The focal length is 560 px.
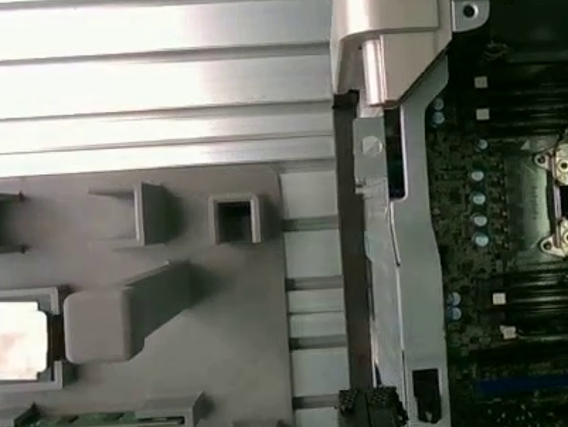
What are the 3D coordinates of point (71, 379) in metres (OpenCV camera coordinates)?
(-0.139, 0.109, 0.385)

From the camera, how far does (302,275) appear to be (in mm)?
382

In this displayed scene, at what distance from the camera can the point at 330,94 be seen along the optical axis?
37.9 cm

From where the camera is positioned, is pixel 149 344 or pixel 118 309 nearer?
pixel 118 309

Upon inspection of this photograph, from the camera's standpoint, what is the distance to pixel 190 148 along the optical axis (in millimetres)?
386

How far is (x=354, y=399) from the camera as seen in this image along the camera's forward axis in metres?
0.157

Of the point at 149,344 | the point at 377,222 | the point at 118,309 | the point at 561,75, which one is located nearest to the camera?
the point at 118,309

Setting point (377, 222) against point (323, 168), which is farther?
point (323, 168)

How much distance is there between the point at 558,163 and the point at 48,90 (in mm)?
343

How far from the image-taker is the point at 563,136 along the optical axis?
348 mm

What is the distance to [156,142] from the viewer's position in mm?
388

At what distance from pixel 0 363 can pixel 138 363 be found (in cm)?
8.4

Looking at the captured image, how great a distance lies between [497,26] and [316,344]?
230mm

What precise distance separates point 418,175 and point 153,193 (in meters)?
0.196

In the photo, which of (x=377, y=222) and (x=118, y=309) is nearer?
(x=118, y=309)

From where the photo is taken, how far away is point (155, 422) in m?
0.359

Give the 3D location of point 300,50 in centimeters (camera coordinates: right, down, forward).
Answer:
(1.2, -11.1, 38.1)

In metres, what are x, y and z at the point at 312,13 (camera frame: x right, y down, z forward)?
(0.020, -0.137, 0.380)

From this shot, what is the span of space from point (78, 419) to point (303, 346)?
15.0 cm

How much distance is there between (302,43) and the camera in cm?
38.1

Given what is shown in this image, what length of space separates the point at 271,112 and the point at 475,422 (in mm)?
230

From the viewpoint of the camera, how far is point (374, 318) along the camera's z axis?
31.9 centimetres

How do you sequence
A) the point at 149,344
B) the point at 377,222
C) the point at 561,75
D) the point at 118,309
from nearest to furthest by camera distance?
the point at 118,309 → the point at 377,222 → the point at 561,75 → the point at 149,344
